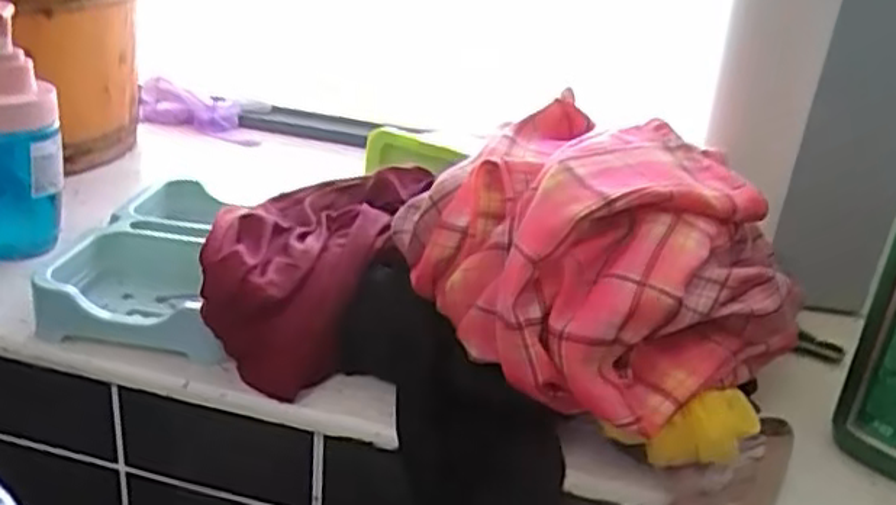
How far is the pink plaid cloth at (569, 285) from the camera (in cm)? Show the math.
Endpoints: (545, 105), (741, 383)
True span ≈ 21.7 cm
Span in the image = √((741 - 545)² + (383 - 105)²) = 340 px
Focal length ≈ 830 px
Depth = focal length · true span / span in the image = 830 · 21.7 / 340 = 53.0 cm
